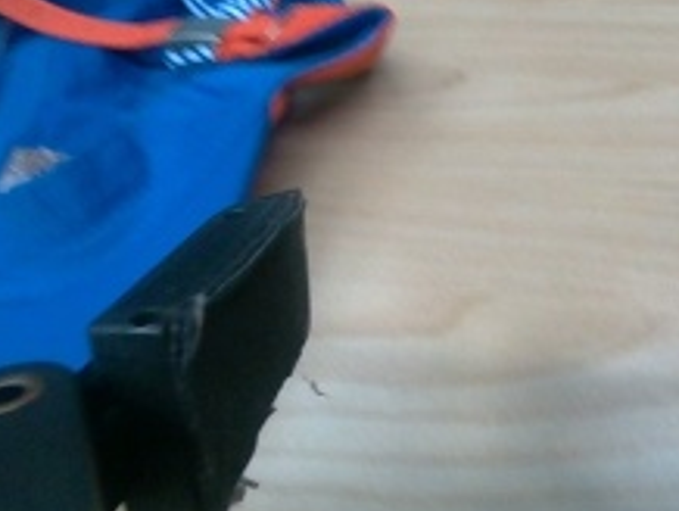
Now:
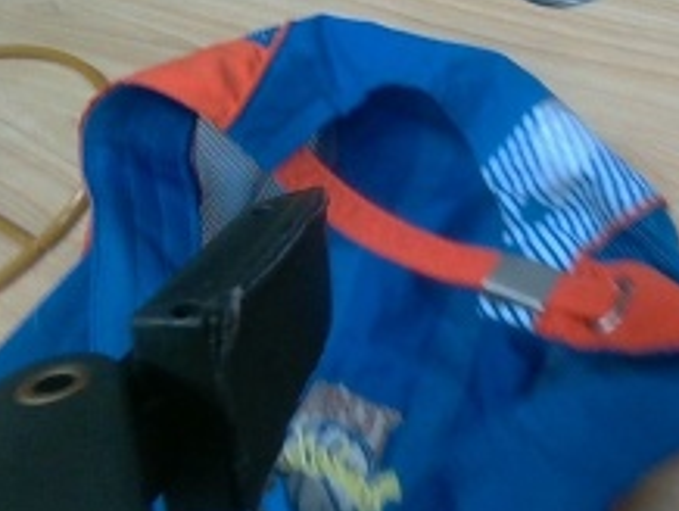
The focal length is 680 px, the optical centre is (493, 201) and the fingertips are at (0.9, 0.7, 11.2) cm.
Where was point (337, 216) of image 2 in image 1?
[18, 14]
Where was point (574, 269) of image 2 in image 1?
[248, 20]
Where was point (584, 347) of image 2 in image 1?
[255, 55]
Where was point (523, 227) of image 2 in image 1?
[203, 7]
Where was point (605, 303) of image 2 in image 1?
[271, 25]
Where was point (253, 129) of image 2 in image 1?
out of view
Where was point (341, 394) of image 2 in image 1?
[42, 146]
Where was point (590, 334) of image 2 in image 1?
[260, 47]
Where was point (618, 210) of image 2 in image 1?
out of view
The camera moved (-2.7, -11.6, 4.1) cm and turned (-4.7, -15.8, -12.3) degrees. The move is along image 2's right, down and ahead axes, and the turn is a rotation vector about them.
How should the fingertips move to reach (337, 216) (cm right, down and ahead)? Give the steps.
Match in image 1: (18, 14)
Lens distortion: small
With the camera's turn undone = (18, 14) rotated by (4.7, 15.8, 12.3) degrees = (295, -89)
Shift in y = -89 − 216 = -305 px
Pixels from centre = -89 − 201 = -290 px
Depth = (focal length × move down − pixels from centre × move ahead) ÷ shift = (680 × (-11.6) − (-290) × 4.1) ÷ (-305) = (-7888 − (-1189)) ÷ (-305) = -6699 ÷ (-305) = 22.0 cm
Right of the camera = (x − centre x) × depth ÷ focal length = (337 − 493) × 22.0 ÷ 680 = -5.0 cm
Down from the camera = (y − centre y) × depth ÷ focal length = (216 − 201) × 22.0 ÷ 680 = 0.5 cm
Offset = (right, down, depth) − fingertips = (-5.0, 0.5, 22.0) − (0.9, 0.7, 11.2) = (-5.9, -0.2, 10.8) cm
Between the fingers? no
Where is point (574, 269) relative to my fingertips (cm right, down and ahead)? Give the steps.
Match in image 1: (248, 20)
Lens distortion: small
With the camera's turn undone = (248, 20) rotated by (4.7, 15.8, 12.3) degrees = (488, -58)
Shift in y = -58 − 269 = -327 px
Pixels from centre = -58 − 201 = -259 px
Depth = (focal length × move down − pixels from centre × move ahead) ÷ shift = (680 × (-11.6) − (-259) × 4.1) ÷ (-327) = (-7888 − (-1061.9)) ÷ (-327) = -6826.1 ÷ (-327) = 20.9 cm
Right of the camera = (x − centre x) × depth ÷ focal length = (574 − 493) × 20.9 ÷ 680 = 2.5 cm
Down from the camera = (y − centre y) × depth ÷ focal length = (269 − 201) × 20.9 ÷ 680 = 2.1 cm
Offset = (right, down, depth) − fingertips = (2.5, 2.1, 20.9) − (0.9, 0.7, 11.2) = (1.6, 1.4, 9.7) cm
Between the fingers? no
